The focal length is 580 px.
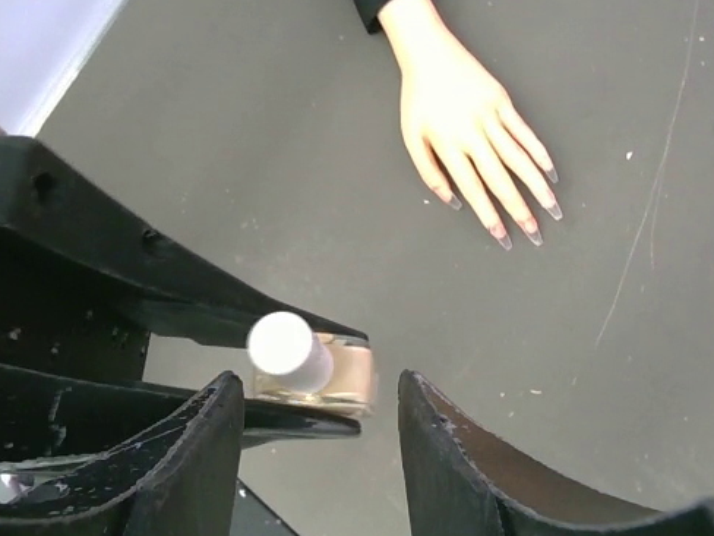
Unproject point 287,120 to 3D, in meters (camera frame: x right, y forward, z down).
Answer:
(-0.065, 0.541, -0.136)

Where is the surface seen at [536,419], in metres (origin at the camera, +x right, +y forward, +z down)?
(0.136, 0.433, 0.115)

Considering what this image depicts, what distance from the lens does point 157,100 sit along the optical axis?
22.95 inches

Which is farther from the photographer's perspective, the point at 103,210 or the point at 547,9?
the point at 547,9

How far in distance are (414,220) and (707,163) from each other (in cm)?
22.4

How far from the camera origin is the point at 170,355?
51.9cm

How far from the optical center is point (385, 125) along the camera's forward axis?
516mm

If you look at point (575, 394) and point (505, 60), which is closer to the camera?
point (575, 394)

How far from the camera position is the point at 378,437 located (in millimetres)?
459

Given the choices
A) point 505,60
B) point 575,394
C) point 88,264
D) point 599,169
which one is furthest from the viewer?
point 505,60

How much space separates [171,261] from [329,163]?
1.250 ft

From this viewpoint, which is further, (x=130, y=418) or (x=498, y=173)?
(x=498, y=173)

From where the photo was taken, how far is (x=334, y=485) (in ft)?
1.505

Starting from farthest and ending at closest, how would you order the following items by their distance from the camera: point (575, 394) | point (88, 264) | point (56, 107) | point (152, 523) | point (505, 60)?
point (56, 107) > point (505, 60) > point (575, 394) > point (88, 264) > point (152, 523)

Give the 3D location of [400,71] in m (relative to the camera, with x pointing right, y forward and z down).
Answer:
(0.038, 0.523, -0.175)

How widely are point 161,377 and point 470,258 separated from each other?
29.6 centimetres

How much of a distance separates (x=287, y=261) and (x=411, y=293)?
0.115m

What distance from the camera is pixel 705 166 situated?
446 millimetres

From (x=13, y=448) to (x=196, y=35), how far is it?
1.827 feet

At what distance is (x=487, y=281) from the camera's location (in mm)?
465

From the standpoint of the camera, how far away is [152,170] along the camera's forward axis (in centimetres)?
56.7

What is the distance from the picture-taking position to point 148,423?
0.139 metres

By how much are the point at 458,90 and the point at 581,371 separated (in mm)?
237
